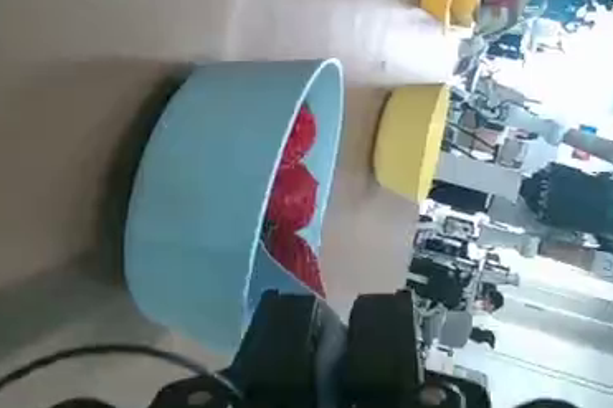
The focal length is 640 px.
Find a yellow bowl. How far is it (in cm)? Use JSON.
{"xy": [412, 126], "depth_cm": 55.3}
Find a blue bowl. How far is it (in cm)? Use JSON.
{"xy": [199, 270], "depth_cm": 18.2}
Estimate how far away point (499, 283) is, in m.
6.914
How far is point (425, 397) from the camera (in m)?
0.103
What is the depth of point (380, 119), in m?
0.572
